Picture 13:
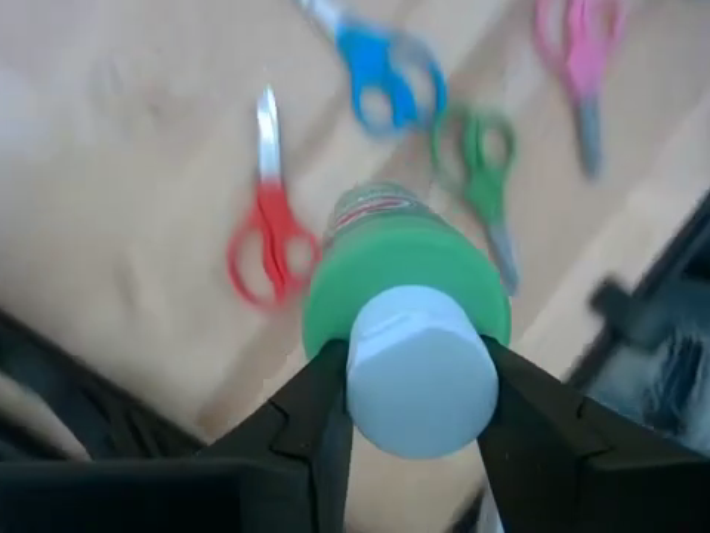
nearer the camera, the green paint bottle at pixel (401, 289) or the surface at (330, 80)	green paint bottle at pixel (401, 289)
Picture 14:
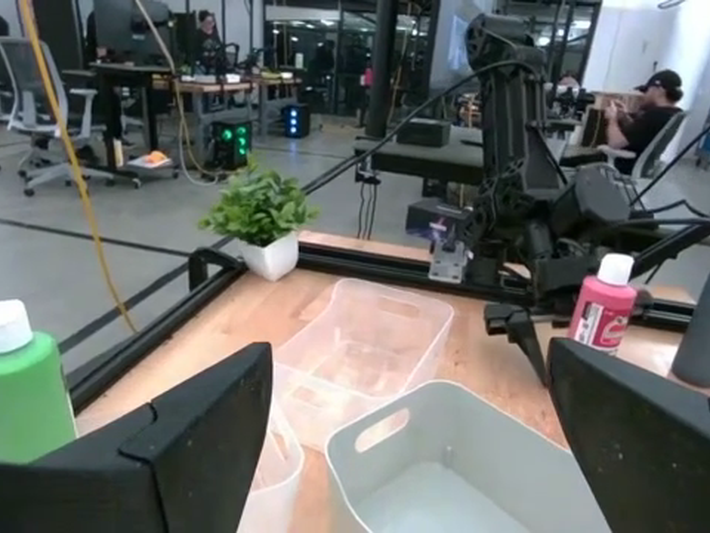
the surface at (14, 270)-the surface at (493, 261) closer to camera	surface at (493, 261)
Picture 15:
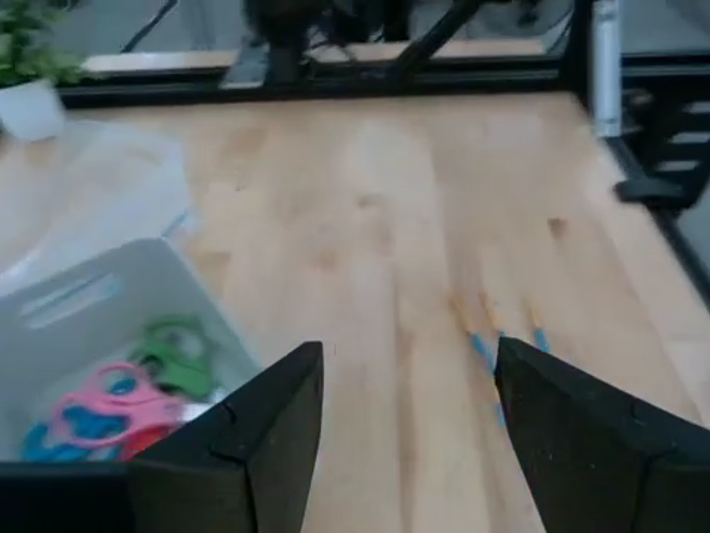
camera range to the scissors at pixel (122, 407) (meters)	0.296
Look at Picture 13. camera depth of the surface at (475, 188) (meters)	0.296
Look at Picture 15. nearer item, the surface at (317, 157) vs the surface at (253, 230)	surface at (253, 230)
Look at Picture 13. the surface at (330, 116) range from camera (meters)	0.289
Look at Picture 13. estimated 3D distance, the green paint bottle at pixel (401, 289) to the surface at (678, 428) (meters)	0.448
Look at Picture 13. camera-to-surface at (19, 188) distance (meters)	0.288
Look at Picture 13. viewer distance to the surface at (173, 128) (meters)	0.287
